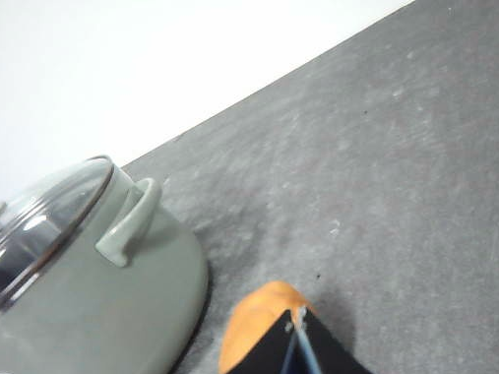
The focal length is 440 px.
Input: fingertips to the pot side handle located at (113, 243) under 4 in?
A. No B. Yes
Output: A
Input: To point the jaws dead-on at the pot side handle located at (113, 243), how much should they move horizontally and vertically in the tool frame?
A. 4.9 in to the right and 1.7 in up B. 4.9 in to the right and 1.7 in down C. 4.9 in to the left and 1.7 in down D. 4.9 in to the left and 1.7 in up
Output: C
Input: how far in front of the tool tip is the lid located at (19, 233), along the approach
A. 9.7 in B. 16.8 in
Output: A
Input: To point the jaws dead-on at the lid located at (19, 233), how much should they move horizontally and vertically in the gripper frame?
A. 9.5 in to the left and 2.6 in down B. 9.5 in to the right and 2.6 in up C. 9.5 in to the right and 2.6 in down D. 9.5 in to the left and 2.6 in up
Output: A
